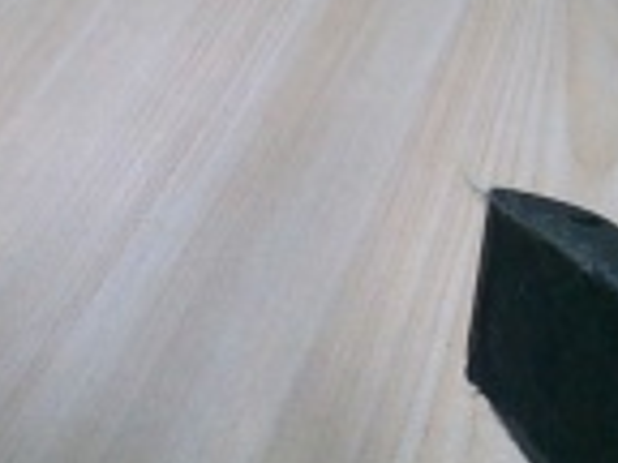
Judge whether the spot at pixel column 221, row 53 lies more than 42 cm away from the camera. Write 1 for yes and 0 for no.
0
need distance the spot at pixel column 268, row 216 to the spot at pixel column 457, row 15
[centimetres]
7.4 cm
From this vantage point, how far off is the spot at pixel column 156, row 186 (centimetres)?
19.3 cm
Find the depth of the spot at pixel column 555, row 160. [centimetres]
20.4 cm
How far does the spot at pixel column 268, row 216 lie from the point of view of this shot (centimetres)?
19.1 cm
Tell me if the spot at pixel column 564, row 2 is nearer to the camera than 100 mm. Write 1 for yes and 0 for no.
0
